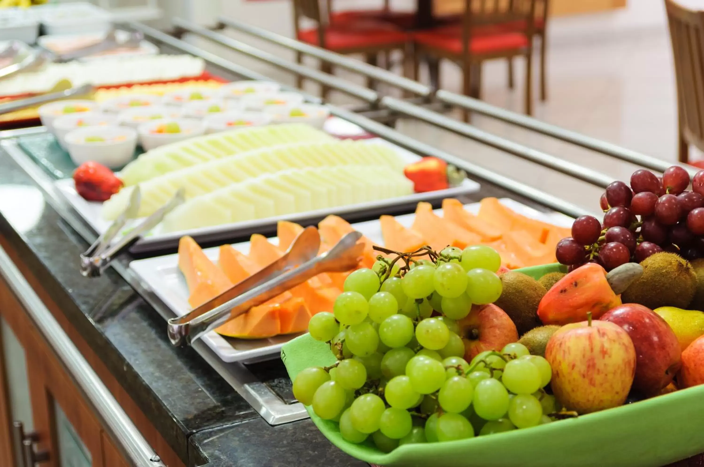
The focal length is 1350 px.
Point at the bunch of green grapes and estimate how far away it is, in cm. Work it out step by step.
Position in the image: (420, 356)
Endpoints: (310, 335), (551, 370)
Size in pixels = sqrt((551 - 310)^2 + (370 - 335)^2) = 244 px
Real size ≈ 17.8 cm
Depth = focal length * real size / size in pixels = 1350 * 17.8 / 244 = 98.5 cm
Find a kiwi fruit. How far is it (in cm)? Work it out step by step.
Position in the image: (663, 283)
Endpoints: (621, 297), (694, 272)
Size in pixels = sqrt((694 - 621)^2 + (297 - 272)^2) = 77 px
Real size ≈ 6.2 cm
Depth = focal length * real size / size in pixels = 1350 * 6.2 / 77 = 108.7 cm
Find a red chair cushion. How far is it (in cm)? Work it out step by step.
Position in the image: (475, 42)
Endpoints: (413, 38), (527, 42)
Size in pixels = sqrt((527 - 413)^2 + (42 - 38)^2) = 114 px
Real size ≈ 41.5 cm
Depth = focal length * real size / size in pixels = 1350 * 41.5 / 114 = 491.4 cm
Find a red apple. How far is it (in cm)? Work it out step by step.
Position in the image: (591, 365)
Endpoints: (588, 321), (594, 411)
Size in pixels = sqrt((594 - 588)^2 + (411 - 321)^2) = 90 px
Real size ≈ 6.5 cm
Depth = focal length * real size / size in pixels = 1350 * 6.5 / 90 = 97.5 cm
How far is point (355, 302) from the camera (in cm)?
100.5
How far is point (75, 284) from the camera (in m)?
1.519
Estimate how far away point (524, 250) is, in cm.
144.7
